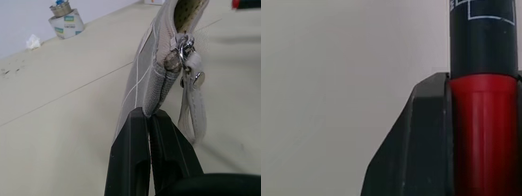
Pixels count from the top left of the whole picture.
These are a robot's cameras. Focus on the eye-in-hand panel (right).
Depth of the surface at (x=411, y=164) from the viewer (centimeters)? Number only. 6.4
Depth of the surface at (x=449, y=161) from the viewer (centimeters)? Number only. 6.4
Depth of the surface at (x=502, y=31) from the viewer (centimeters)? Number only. 8.4
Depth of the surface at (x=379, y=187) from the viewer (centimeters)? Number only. 6.4
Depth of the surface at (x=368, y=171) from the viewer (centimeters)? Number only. 6.7
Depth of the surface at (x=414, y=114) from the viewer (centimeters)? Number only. 7.1
